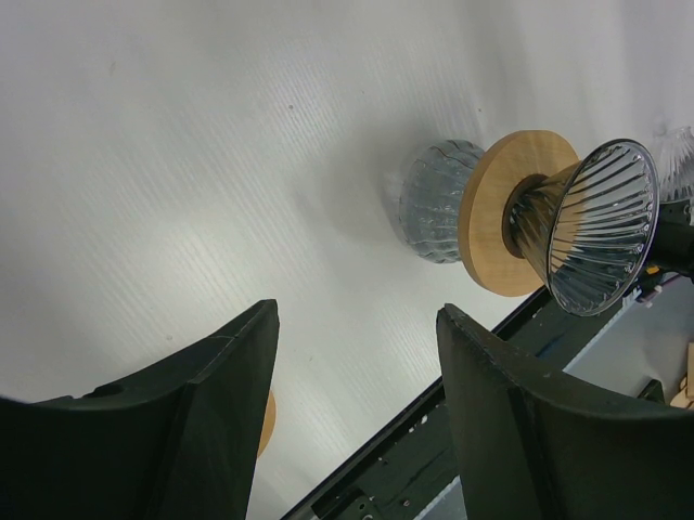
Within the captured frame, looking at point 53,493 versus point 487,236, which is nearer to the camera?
point 53,493

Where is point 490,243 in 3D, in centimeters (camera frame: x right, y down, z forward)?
(9.3, -1.2, 28.6)

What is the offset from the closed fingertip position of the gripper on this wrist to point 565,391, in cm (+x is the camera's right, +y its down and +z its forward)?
(3.7, 0.4, -7.4)

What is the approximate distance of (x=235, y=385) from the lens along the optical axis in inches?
3.94

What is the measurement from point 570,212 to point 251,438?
0.938 feet

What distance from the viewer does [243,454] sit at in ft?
0.353

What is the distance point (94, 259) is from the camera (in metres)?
0.265

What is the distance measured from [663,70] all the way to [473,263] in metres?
0.444

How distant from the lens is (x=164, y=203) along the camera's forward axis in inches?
10.90

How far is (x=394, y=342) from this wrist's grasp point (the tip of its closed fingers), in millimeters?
270

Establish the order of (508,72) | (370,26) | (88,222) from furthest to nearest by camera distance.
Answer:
1. (508,72)
2. (370,26)
3. (88,222)

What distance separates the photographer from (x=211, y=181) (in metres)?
0.288

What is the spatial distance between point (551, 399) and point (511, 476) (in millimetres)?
18

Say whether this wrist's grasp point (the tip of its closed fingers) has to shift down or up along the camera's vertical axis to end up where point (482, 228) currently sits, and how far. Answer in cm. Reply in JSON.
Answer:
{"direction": "up", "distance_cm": 4.1}

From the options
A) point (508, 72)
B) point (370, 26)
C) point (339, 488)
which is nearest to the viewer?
point (370, 26)

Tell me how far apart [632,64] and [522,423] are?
56.3 cm

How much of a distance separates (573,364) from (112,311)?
0.562 metres

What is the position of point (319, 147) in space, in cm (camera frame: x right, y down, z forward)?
(-2.5, -8.5, 32.0)

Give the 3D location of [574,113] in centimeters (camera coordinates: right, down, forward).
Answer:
(23.9, -15.9, 45.2)

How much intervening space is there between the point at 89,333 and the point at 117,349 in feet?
0.069

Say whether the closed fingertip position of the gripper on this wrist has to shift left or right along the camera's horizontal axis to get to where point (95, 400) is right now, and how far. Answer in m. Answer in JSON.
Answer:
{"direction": "left", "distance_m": 0.042}

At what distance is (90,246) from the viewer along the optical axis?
0.860ft

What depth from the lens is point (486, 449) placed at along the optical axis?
0.091 metres

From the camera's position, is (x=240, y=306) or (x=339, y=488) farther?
(x=339, y=488)

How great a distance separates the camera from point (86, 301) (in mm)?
269

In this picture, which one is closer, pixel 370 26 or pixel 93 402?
pixel 93 402

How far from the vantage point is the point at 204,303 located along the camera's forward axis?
1.009ft
